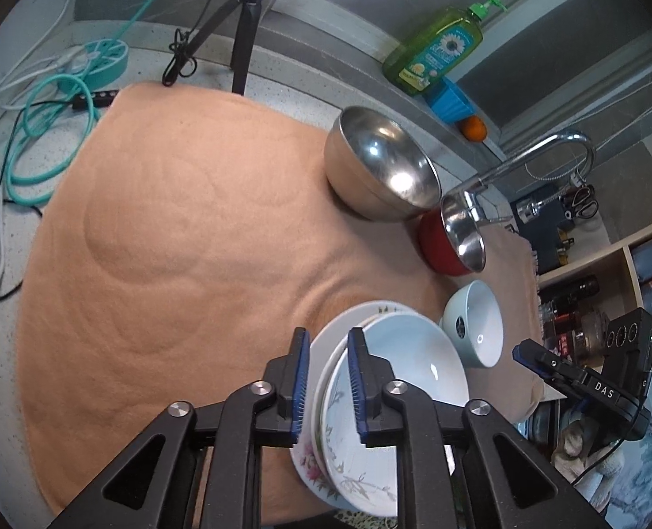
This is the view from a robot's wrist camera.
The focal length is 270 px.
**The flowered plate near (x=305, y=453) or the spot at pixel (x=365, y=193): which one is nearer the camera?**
The flowered plate near (x=305, y=453)

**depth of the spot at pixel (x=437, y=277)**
About 33.4 centimetres

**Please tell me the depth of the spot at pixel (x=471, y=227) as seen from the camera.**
About 34.5 centimetres

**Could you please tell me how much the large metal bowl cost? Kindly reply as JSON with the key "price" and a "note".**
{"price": null, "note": "The photo doesn't show what the bowl cost, so I can't tell."}

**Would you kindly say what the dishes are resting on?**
A peach-coloured cloth on a counter

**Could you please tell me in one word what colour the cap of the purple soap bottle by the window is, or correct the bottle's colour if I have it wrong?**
Green

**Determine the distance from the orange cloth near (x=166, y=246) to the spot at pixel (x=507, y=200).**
About 84.2 centimetres

